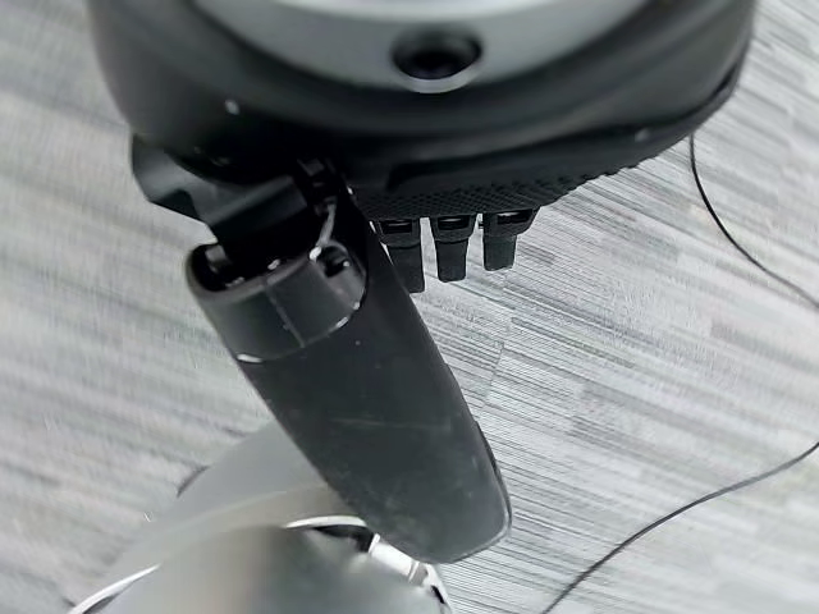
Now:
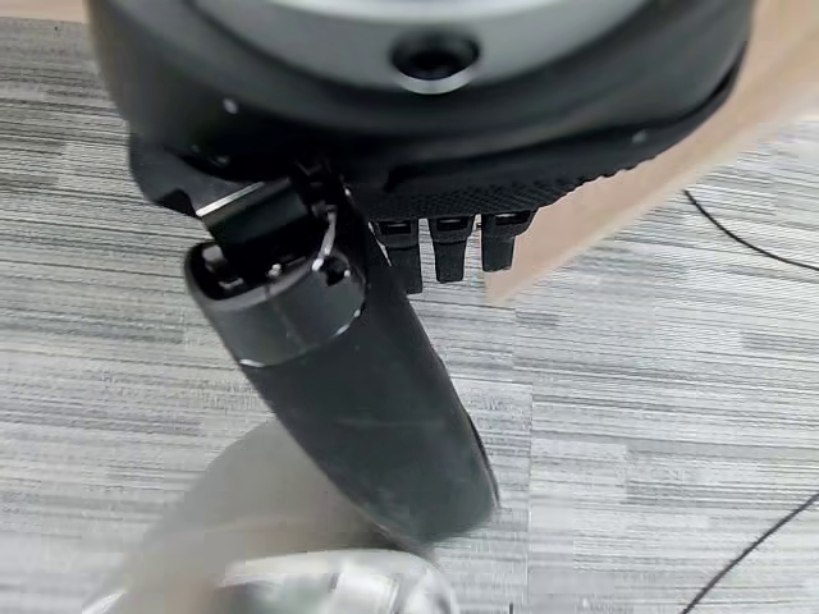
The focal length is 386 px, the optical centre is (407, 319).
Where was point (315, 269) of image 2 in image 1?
moved
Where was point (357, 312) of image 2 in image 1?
on the gripper
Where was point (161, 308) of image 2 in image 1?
hidden
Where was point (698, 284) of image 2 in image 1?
[686, 267]
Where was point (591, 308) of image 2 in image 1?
[587, 259]
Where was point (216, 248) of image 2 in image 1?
on the gripper
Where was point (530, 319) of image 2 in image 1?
[531, 252]
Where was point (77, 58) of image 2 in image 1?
out of view
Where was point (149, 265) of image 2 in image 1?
hidden
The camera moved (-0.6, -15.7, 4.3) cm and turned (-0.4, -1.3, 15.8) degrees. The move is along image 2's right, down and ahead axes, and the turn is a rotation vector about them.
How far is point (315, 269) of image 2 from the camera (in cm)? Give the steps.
Match in image 1: it moved, so can't triangulate
Depth ~ 5.7 cm
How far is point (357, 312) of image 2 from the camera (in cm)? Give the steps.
Match in image 1: it moves with the camera, so can't triangulate
Depth ~ 6.2 cm
